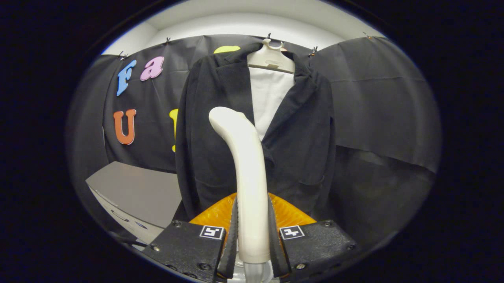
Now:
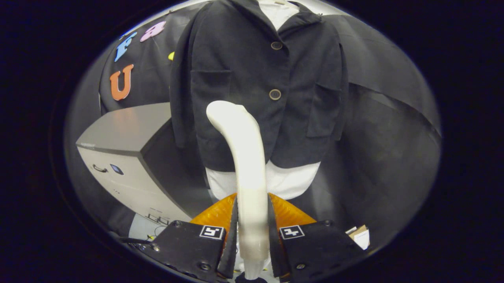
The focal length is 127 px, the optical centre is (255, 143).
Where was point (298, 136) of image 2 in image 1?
hidden
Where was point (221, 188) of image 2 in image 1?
hidden
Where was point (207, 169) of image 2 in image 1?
hidden
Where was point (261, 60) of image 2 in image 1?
hidden
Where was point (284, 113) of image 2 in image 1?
hidden
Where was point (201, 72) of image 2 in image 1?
[203, 179]
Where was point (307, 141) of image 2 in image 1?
hidden
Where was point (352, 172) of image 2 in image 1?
[344, 220]
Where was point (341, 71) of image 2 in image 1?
[328, 154]
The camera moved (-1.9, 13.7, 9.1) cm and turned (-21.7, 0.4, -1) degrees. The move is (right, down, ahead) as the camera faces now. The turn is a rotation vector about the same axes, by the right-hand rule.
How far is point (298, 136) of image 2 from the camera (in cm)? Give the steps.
In image 1: hidden, so can't triangulate
Estimated depth ≈ 27.5 cm
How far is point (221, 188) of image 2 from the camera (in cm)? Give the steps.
In image 1: hidden, so can't triangulate
Estimated depth ≈ 32.4 cm
